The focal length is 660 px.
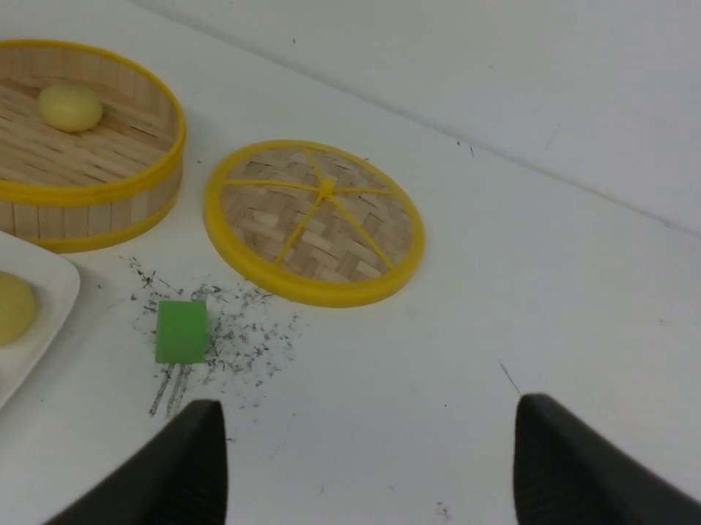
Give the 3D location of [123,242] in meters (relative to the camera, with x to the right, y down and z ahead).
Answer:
(-0.197, -0.017, 0.573)

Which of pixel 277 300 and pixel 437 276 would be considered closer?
pixel 277 300

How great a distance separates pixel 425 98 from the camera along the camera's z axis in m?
0.84

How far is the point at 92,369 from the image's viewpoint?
1.569 ft

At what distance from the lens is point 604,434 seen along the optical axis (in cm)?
57.2

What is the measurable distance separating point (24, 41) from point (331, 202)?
32.6 cm

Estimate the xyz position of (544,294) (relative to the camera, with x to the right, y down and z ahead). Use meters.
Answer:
(0.199, 0.033, 0.682)

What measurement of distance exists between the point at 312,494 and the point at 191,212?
295mm

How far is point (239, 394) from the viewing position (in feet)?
1.63

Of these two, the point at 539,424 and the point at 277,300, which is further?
the point at 277,300

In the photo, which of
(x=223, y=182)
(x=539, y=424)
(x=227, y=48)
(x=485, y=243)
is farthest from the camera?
(x=227, y=48)

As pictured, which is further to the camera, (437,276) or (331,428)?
(437,276)

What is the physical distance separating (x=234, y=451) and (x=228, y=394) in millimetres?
48

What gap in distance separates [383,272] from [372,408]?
5.45 inches

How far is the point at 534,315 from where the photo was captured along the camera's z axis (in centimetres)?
65.7

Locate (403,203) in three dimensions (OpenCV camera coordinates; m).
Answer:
(0.055, -0.062, 0.687)

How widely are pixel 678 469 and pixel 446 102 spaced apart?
49.2 centimetres

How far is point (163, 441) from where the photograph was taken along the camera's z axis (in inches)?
3.83

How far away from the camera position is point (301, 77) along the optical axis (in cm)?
85.8

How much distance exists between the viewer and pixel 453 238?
709 mm

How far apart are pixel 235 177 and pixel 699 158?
1.790 ft

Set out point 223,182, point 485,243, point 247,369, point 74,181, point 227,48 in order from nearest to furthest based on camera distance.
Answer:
1. point 247,369
2. point 74,181
3. point 223,182
4. point 485,243
5. point 227,48

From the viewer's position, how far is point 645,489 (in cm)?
8.3
